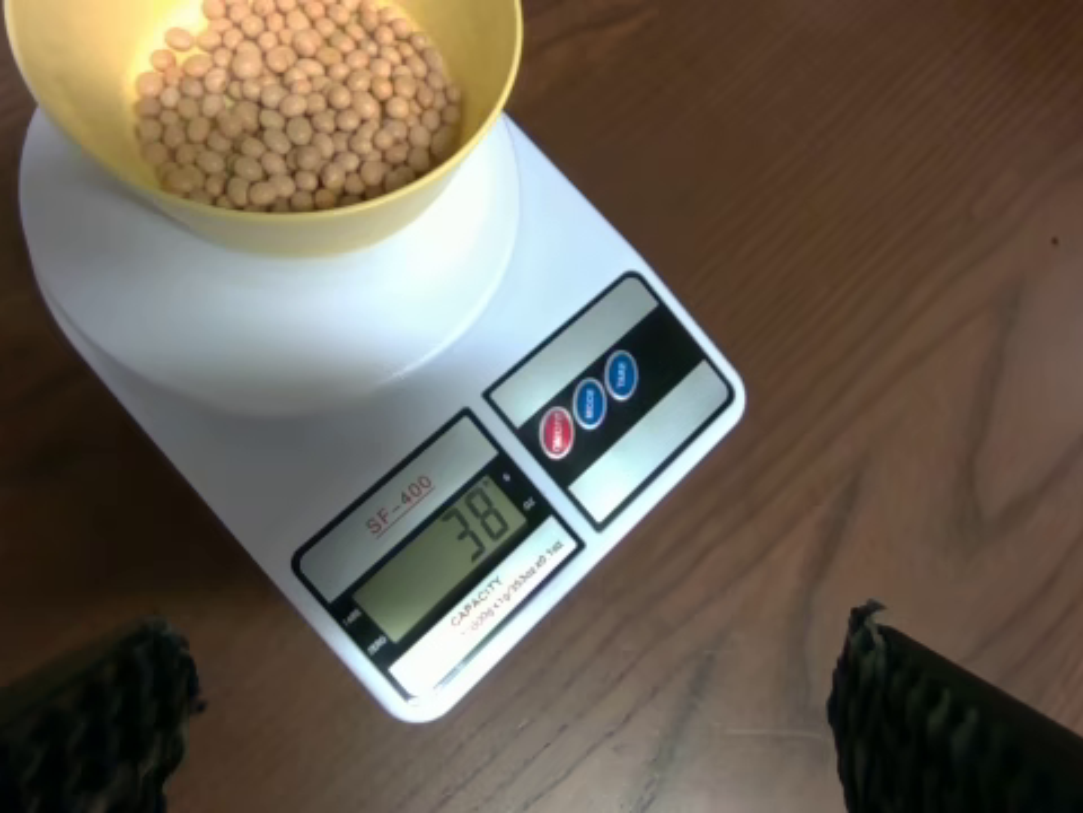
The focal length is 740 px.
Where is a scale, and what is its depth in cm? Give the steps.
Pixel: (432, 403)
Opposite edges: (178, 468), (539, 154)
Apparent size = sqrt((539 - 178)^2 + (468 - 154)^2) = 478 px
True size: about 14.9 cm
Distance = focal length * true size / apparent size = 740 * 14.9 / 478 = 23.1 cm
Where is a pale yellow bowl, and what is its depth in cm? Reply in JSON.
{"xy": [86, 44], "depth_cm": 18.3}
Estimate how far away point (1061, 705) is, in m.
0.25
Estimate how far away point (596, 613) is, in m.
0.23
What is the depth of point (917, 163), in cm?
30.1
